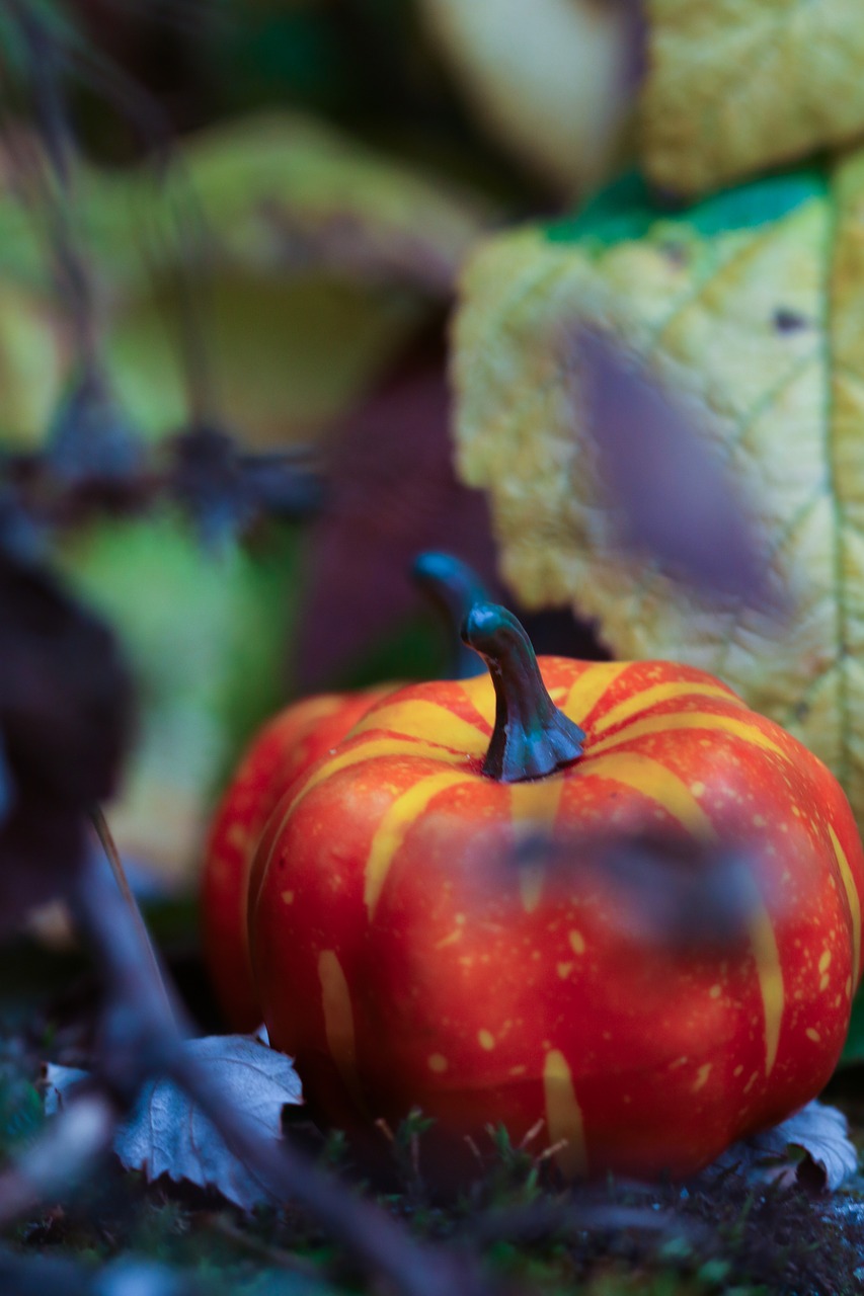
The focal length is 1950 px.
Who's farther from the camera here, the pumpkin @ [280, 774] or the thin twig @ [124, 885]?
It would be the pumpkin.
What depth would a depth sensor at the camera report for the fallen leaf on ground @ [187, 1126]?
The camera is 20.7 centimeters from the fallen leaf on ground @ [187, 1126].
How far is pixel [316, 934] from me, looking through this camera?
The depth is 20.7 centimeters.
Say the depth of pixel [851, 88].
It's roughly 29.0 centimeters from the lens.
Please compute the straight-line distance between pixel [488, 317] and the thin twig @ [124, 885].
approx 12.7 centimeters
